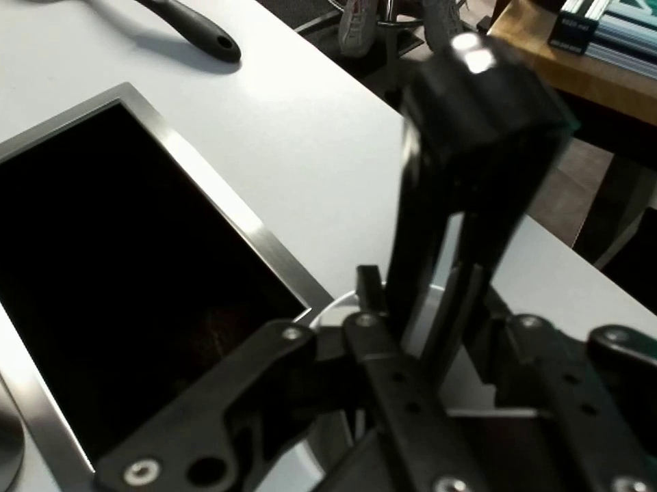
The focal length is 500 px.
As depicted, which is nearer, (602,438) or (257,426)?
(602,438)

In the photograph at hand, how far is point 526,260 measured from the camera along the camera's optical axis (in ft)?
1.134

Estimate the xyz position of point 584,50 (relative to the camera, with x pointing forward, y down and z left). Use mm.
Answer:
(501, -195, -254)

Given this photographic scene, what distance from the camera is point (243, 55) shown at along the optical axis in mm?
455

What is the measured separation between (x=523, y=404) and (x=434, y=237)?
4.1 cm

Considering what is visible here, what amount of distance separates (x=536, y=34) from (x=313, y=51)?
0.798ft

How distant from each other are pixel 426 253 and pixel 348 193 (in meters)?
0.257

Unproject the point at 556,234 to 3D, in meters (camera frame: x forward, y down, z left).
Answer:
(1.375, -0.033, -0.621)

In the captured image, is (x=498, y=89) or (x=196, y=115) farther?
(x=196, y=115)

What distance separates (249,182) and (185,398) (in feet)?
0.975

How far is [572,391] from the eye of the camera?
0.094 m

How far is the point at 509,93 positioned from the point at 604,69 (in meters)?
0.488

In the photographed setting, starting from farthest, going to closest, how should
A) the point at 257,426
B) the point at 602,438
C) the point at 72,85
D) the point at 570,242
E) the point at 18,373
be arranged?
the point at 570,242 → the point at 72,85 → the point at 18,373 → the point at 257,426 → the point at 602,438

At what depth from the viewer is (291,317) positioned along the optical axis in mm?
324

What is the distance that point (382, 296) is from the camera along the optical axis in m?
0.144

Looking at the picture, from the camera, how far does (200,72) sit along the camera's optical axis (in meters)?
0.443

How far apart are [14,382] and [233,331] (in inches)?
5.22

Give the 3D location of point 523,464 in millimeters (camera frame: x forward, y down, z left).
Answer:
(84, 37, -33)

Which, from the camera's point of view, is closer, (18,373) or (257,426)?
(257,426)

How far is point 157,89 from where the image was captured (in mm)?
432

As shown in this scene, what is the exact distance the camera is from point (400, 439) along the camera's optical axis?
7.8 cm

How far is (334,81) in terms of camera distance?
0.437 meters

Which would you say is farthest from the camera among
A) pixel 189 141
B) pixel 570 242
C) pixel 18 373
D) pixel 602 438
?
pixel 570 242
